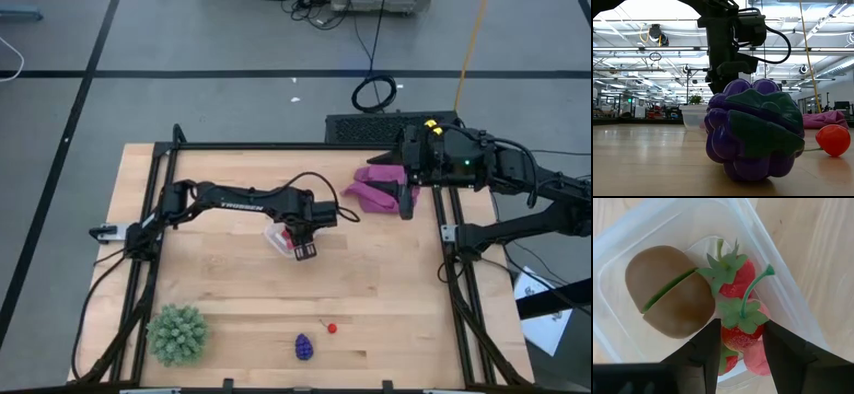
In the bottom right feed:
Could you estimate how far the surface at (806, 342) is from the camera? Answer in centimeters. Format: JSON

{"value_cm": 7}

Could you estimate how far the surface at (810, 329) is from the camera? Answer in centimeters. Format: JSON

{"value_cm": 15}

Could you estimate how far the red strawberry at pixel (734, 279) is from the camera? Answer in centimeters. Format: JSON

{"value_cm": 12}

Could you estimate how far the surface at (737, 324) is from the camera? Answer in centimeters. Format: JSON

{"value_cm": 10}

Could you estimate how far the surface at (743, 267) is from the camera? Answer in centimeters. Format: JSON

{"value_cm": 12}

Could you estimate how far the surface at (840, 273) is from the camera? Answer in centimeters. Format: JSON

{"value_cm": 14}

